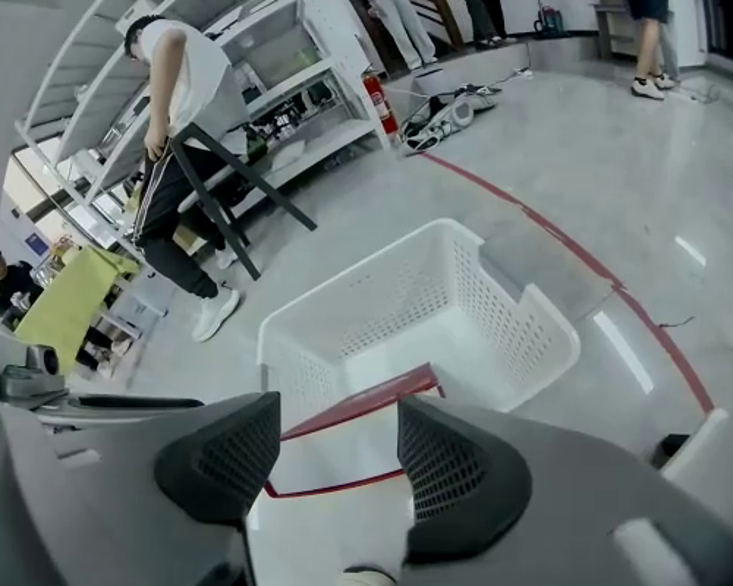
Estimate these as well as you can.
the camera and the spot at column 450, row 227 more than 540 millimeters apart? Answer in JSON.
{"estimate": false}
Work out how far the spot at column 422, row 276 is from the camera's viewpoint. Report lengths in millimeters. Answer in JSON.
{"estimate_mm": 377}
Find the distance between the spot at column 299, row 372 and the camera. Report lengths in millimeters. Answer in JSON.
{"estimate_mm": 359}
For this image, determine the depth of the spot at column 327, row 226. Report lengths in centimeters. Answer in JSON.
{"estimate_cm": 89.4}
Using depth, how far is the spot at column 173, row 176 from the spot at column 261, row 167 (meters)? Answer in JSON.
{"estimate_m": 1.055}
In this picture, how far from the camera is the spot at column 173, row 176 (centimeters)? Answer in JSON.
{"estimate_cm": 52.4}
